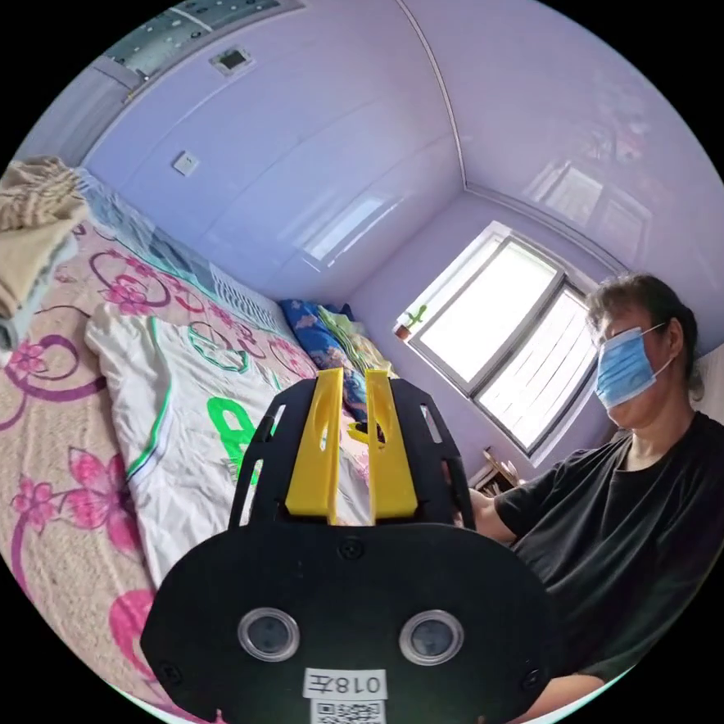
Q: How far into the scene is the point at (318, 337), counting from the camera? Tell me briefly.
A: In camera coordinates, the point at (318, 337) has a depth of 60.6 inches.
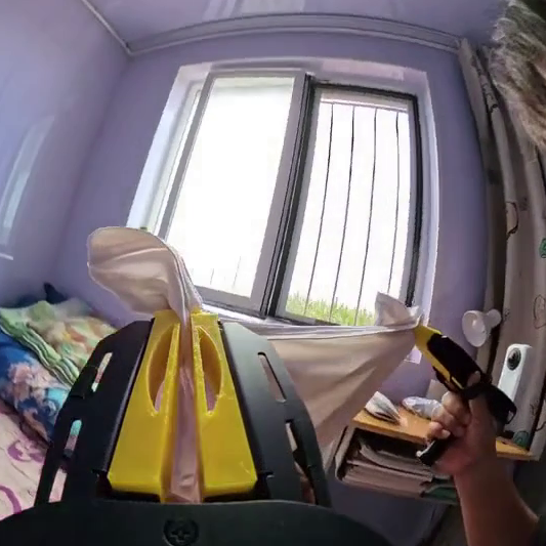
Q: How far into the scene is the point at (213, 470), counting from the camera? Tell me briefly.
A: In camera coordinates, the point at (213, 470) has a depth of 2.3 inches.
